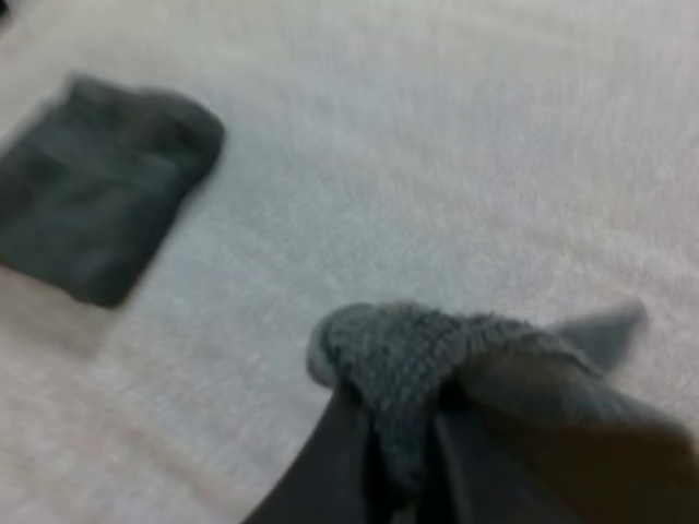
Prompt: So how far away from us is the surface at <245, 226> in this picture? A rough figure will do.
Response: It's 45cm away.

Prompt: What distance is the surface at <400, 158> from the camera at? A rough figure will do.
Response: Somewhere near 47cm.

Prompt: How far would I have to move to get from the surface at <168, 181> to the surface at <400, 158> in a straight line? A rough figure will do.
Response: 16cm or so.

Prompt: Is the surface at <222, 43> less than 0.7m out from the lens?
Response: yes

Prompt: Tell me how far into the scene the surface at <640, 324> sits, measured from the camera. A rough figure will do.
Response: 39cm, roughly.

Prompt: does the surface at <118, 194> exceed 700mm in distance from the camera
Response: no

